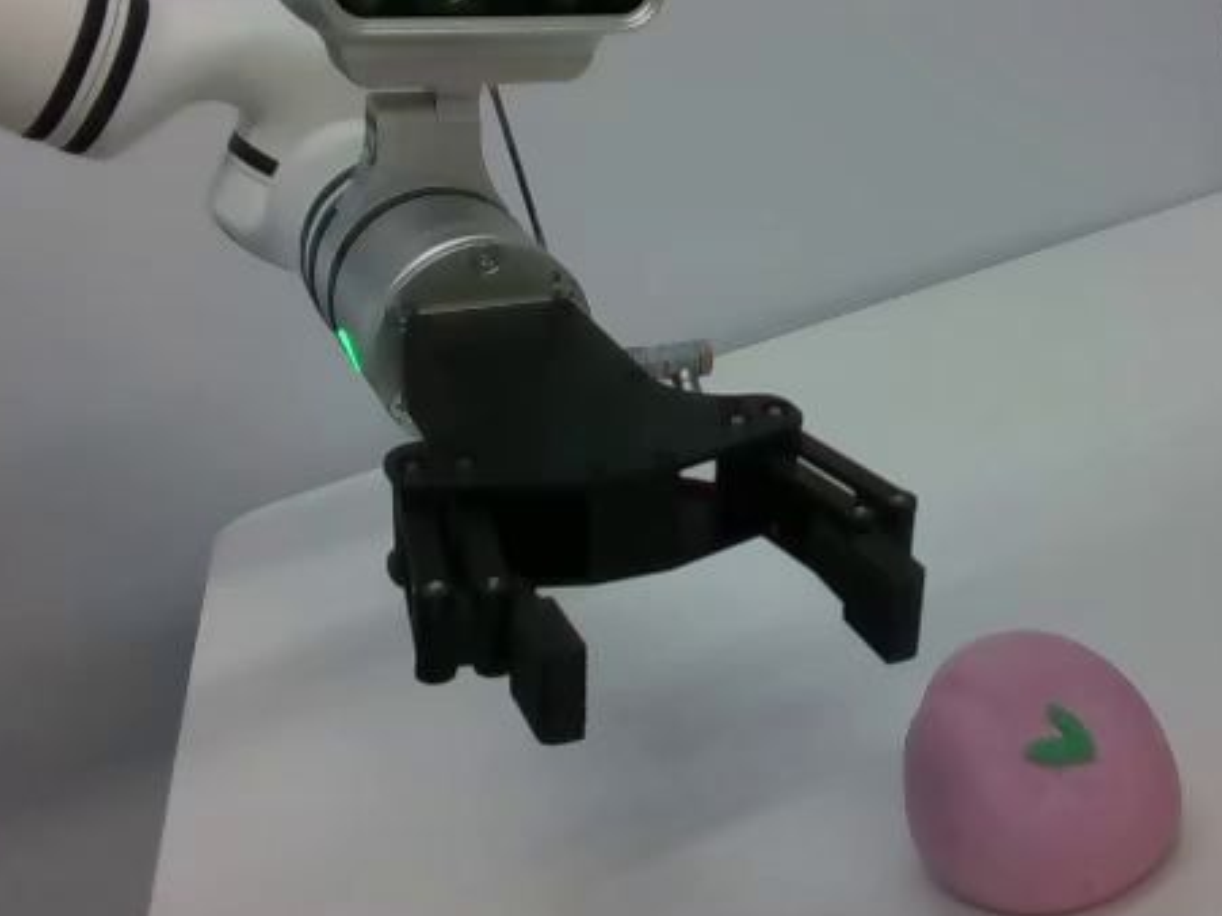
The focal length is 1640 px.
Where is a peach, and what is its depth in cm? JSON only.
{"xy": [1044, 773], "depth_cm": 37.8}
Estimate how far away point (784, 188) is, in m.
0.859
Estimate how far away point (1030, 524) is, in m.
0.578
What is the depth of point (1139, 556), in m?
0.535
